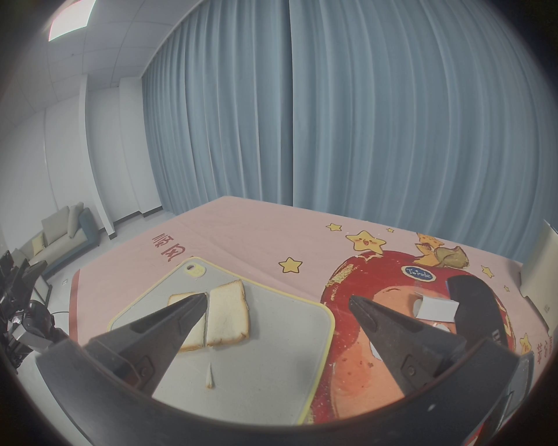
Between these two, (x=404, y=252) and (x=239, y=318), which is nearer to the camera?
(x=239, y=318)

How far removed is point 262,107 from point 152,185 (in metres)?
3.001

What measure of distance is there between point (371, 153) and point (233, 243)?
764 millimetres

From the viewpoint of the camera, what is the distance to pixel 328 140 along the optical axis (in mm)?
739

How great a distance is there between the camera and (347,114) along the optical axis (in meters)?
0.654

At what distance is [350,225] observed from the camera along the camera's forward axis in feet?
1.141

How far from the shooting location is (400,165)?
0.595 m

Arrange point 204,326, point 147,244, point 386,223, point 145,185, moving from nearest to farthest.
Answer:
point 204,326
point 147,244
point 386,223
point 145,185

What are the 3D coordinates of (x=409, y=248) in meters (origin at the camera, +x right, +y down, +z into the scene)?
(0.271, 0.053, 0.248)

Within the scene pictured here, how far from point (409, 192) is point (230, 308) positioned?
895mm

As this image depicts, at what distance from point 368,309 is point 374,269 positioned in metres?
0.178

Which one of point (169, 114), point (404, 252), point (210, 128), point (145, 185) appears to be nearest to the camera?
point (404, 252)

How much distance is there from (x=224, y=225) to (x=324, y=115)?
78.0cm

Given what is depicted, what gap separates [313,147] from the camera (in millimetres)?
810

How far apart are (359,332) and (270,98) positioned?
111.6cm

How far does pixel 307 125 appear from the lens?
0.753m

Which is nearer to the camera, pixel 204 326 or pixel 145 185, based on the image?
pixel 204 326

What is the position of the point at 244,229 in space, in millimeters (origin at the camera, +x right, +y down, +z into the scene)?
(-79, 15, 350)

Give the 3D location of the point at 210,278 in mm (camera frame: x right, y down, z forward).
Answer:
(-104, 85, 213)

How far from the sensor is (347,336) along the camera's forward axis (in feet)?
0.430

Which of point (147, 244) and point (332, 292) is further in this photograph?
point (147, 244)

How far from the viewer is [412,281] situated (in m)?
0.180

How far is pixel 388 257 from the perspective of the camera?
0.770 feet
